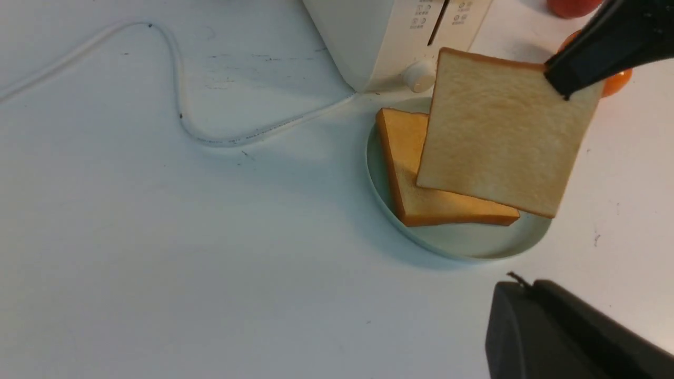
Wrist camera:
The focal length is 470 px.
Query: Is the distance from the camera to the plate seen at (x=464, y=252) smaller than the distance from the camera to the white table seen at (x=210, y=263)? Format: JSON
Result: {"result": false}
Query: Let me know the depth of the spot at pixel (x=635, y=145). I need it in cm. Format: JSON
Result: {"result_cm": 55.5}
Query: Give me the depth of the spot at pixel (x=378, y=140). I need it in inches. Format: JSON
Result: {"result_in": 17.6}
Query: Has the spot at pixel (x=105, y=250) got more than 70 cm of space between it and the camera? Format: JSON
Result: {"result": false}
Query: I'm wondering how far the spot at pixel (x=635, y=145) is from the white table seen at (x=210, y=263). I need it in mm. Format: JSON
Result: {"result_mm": 496}
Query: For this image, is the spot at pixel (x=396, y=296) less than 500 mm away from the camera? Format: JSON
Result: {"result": true}
